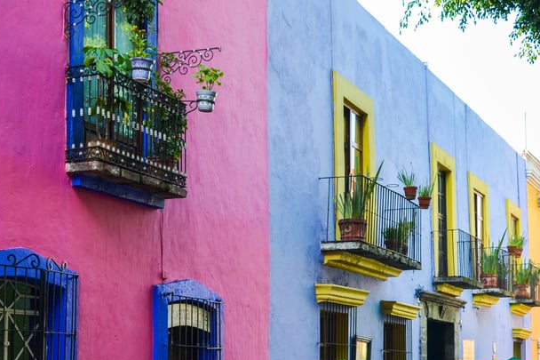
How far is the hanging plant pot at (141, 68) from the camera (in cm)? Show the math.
Edges: (141, 56), (141, 83)
Physical span ≈ 26.2 cm
Apparent span = 83 - 56 = 27 px
Focal length ≈ 890 px
Distance from the camera = focal length × physical span / apparent span = 890 × 26.2 / 27 = 863.6 cm
